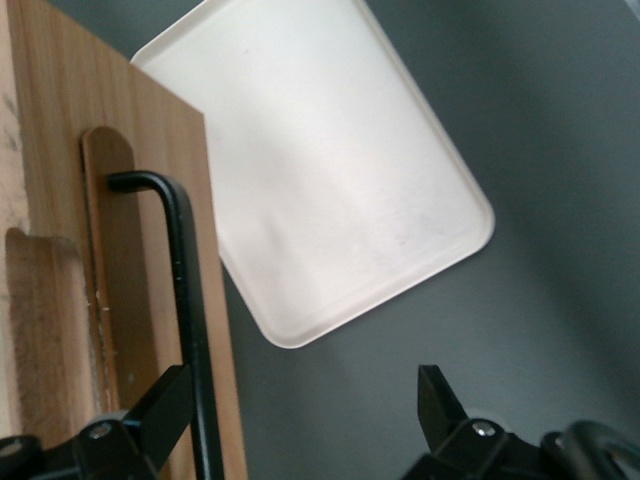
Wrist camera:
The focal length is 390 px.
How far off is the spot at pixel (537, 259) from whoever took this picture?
38.7 cm
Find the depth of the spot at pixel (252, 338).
44.2 cm
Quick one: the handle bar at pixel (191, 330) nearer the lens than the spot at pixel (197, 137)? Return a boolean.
True
